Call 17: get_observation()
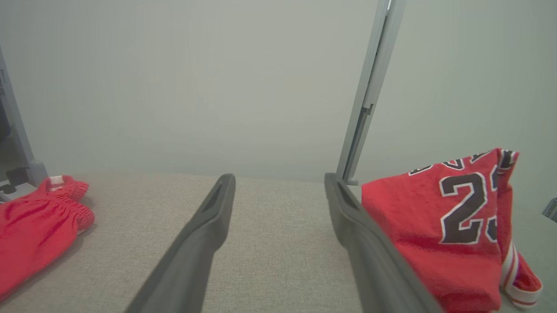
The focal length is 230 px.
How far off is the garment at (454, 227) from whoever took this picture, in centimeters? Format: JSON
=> {"answer_cm": 20.9}
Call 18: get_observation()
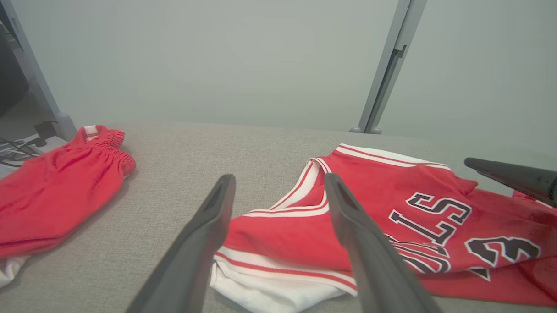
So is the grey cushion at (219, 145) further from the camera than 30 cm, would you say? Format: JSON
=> {"answer": true}
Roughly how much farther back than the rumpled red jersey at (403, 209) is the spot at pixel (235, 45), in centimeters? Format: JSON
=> {"answer_cm": 34.1}
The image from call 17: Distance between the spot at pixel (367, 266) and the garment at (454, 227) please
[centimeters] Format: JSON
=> {"answer_cm": 20.3}
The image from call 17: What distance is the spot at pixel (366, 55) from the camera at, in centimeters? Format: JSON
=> {"answer_cm": 60.9}
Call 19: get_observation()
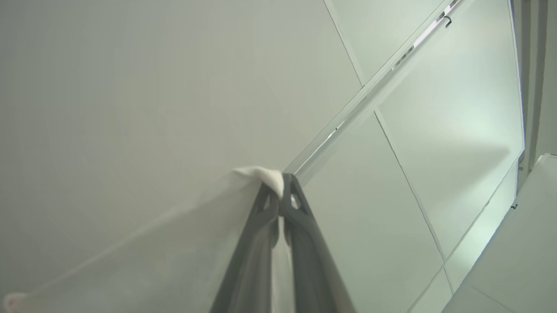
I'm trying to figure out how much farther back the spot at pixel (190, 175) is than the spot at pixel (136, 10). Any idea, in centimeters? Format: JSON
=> {"answer_cm": 10.9}
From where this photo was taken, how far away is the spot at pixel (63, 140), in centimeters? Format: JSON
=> {"answer_cm": 33.0}
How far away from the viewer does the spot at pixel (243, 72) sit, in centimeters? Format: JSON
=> {"answer_cm": 41.7}
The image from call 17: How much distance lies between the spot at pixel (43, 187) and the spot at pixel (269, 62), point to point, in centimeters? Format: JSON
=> {"answer_cm": 52.0}
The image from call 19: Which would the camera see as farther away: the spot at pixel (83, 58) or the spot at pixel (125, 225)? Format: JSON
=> {"answer": "spot at pixel (125, 225)"}
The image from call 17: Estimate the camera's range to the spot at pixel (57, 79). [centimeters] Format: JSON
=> {"answer_cm": 57.6}
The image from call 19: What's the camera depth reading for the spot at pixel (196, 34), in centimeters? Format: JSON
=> {"answer_cm": 36.0}
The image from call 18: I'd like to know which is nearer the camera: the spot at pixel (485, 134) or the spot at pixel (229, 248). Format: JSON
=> {"answer": "spot at pixel (229, 248)"}
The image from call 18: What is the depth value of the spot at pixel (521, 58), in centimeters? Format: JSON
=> {"answer_cm": 60.0}
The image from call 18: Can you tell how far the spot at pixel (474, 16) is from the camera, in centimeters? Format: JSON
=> {"answer_cm": 54.6}
